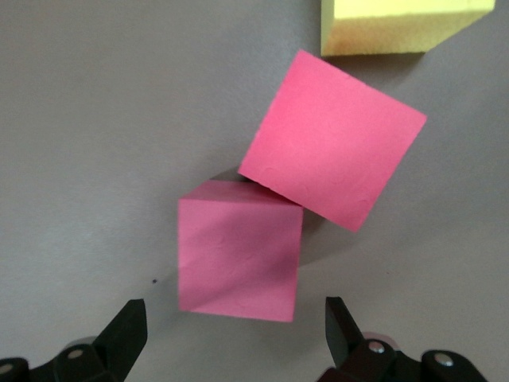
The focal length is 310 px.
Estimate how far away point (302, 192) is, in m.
0.14
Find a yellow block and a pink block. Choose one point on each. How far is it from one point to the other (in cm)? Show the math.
Yellow block: pixel (358, 27), depth: about 13.8 cm
Pink block: pixel (332, 138), depth: about 13.3 cm
Difference across the image: about 5.3 cm
Depth difference = 13.8 - 13.3 = 0.5 cm
Distance = sqrt(difference across the image^2 + depth difference^2) = sqrt(5.3^2 + 0.5^2) = 5.3 cm
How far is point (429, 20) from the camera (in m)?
0.13
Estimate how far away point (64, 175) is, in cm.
21.5
